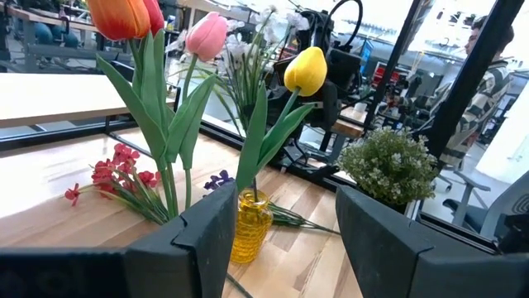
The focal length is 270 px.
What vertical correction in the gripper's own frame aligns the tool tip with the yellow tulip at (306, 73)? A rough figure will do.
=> up by 4 centimetres
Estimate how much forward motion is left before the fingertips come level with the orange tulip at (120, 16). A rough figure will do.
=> 10 centimetres
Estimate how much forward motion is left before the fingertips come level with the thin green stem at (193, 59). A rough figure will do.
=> 16 centimetres
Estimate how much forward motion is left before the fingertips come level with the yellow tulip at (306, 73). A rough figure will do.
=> 12 centimetres
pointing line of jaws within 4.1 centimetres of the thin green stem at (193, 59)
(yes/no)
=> no
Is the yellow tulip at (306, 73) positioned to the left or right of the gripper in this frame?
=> right
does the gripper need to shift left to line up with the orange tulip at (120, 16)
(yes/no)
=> yes
